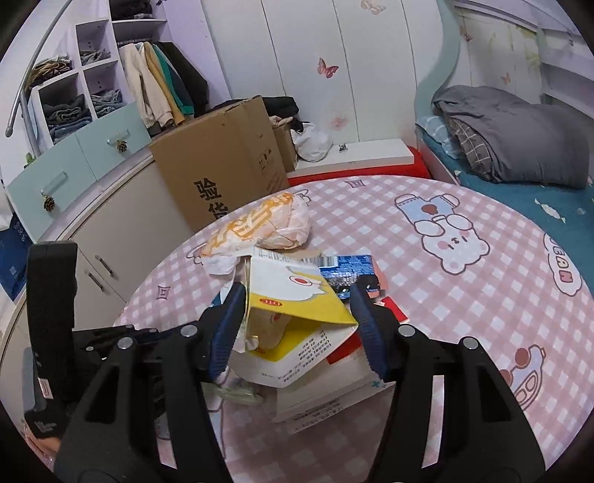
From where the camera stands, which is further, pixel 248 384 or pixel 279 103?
pixel 279 103

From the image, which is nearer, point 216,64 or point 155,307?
point 155,307

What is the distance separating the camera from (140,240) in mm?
770

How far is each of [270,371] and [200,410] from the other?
71mm

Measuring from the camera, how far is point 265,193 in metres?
0.87

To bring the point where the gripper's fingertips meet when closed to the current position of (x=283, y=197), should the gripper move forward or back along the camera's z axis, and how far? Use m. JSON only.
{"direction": "forward", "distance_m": 0.104}

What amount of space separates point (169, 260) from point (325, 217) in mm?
225

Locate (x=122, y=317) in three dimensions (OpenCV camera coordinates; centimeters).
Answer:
(-23.2, 11.7, 21.8)

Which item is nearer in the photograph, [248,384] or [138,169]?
[248,384]

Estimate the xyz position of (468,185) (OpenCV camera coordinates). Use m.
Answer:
(0.638, -0.160, 0.675)

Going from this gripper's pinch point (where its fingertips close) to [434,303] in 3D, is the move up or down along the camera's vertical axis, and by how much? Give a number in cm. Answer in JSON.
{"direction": "down", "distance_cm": 2.4}

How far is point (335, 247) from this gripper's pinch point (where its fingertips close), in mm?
113

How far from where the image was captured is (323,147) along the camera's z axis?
121.0 centimetres

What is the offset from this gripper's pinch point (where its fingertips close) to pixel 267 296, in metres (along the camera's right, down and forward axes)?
(-0.016, -0.003, -0.019)

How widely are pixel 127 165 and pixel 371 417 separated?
3.704 ft

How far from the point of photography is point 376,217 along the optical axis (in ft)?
0.84

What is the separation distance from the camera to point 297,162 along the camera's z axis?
1.25m

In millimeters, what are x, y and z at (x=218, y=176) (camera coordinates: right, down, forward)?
(-305, -200, 826)

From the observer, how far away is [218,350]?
0.232ft

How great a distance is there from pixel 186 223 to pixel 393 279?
107.0cm

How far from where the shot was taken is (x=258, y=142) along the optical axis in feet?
2.73

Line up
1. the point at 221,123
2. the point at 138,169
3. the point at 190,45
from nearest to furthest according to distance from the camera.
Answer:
the point at 221,123, the point at 138,169, the point at 190,45

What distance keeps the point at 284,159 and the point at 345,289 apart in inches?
42.46

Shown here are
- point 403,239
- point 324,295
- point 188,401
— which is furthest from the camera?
point 403,239

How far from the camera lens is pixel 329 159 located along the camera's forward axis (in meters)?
1.20

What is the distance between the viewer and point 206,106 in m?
1.12

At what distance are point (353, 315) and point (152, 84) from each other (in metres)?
1.21
